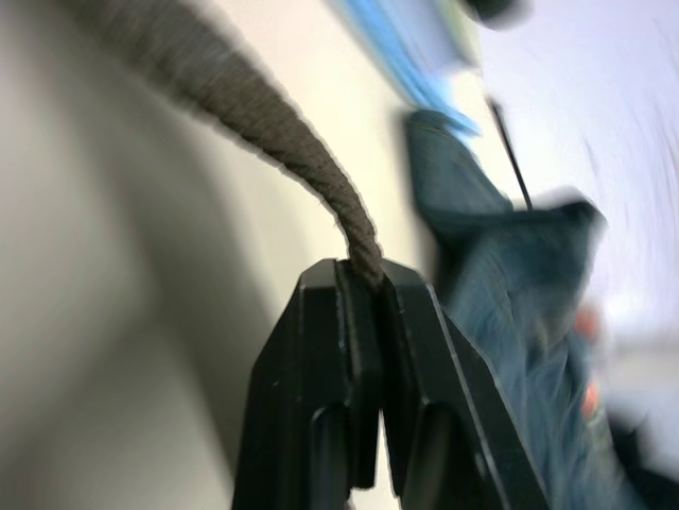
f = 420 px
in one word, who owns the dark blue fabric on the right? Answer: can't tell
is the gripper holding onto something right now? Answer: yes, its jaws are closed on the end of a brownish strip of material.
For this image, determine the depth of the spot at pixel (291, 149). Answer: 2.8 in
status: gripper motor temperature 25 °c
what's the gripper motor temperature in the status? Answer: it's 25 °c
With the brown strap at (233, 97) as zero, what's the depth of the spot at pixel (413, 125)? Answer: 7.3 in
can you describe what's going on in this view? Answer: a black gripper is pinching the end of a brownish fabric-like strip that stretches up to the top left. behind it is a pale surface with some crumpled dark blue fabric on the right and something light blue near the top. most of the background is blurry.
